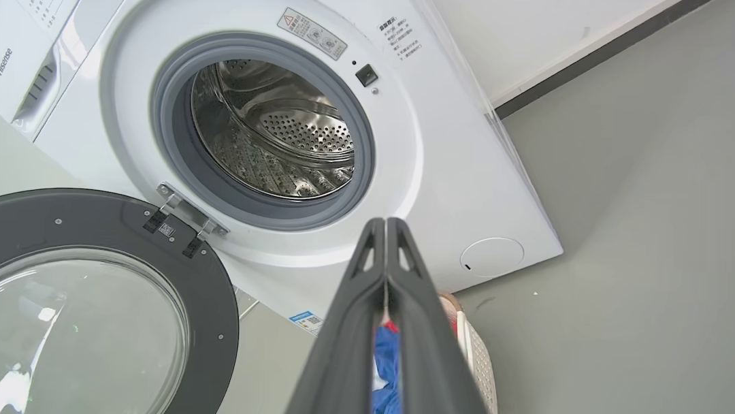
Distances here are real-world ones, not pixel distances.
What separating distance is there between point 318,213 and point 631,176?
610 millimetres

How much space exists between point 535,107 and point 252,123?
81.6 cm

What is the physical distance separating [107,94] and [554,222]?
0.807m

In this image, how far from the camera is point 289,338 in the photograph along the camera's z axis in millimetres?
1011

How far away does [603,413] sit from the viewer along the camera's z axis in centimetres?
42.7

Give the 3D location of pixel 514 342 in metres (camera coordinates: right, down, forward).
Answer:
(0.255, 0.237, 0.572)

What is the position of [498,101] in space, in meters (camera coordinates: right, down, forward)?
(0.396, -0.319, 1.002)

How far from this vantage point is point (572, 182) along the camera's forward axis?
0.719 m

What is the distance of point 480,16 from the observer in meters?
0.874

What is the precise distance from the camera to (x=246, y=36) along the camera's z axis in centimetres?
41.7

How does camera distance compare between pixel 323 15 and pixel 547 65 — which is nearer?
pixel 323 15

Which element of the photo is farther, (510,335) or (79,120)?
(510,335)

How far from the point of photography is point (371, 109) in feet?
1.522

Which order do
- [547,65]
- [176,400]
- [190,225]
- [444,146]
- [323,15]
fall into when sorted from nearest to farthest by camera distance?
[323,15] < [444,146] < [176,400] < [190,225] < [547,65]

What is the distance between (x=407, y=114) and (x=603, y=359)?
1.499ft

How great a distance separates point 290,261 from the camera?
2.208 ft

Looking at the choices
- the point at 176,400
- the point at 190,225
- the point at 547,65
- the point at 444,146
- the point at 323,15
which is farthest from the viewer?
the point at 547,65

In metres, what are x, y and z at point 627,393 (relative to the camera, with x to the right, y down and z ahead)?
(0.349, 0.252, 0.424)

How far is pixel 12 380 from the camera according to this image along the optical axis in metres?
0.415

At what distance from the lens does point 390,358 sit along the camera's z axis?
1.926 feet

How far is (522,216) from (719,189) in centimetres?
33.0

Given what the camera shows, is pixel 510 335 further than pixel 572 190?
No

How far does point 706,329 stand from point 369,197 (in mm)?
506
